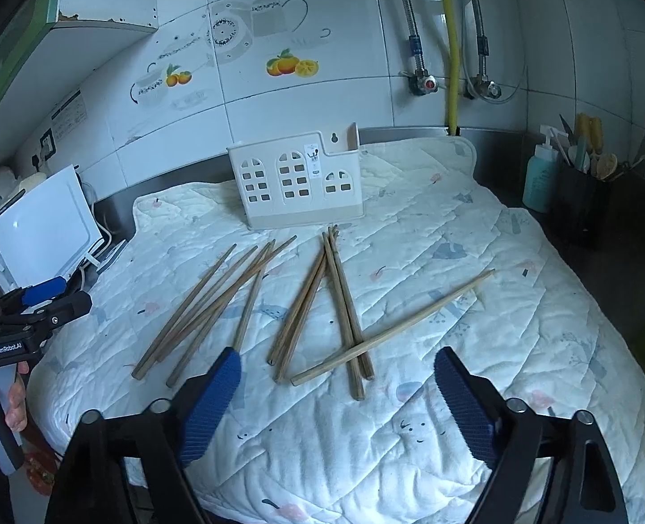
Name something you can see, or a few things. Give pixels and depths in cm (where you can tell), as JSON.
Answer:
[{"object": "wooden chopsticks", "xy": [345, 312], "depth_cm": 25.1}, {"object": "quilted cloth", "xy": [493, 375]}, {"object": "white holder", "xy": [299, 183], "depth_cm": 39.0}]

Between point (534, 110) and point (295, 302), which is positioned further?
point (534, 110)

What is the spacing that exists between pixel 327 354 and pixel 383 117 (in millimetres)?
468

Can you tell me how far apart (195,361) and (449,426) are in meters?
0.228

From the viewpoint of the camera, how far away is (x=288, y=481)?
0.450ft

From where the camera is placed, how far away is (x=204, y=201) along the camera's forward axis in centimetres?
55.8

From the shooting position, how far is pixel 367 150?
0.493 m

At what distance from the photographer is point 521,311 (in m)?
0.212

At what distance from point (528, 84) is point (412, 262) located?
0.536 meters

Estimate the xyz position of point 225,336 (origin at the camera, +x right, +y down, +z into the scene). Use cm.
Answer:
(-9.7, 7.3, 25.6)

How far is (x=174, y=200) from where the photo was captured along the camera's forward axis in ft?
1.822

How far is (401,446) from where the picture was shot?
0.144 meters

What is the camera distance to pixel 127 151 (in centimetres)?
51.7

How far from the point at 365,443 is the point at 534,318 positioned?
0.194 m

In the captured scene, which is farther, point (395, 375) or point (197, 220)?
point (197, 220)

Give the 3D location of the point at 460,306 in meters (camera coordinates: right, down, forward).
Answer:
(0.131, 0.042, 0.236)

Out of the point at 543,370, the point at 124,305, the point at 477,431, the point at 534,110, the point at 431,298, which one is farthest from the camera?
the point at 534,110

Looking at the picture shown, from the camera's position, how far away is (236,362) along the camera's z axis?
0.104 meters
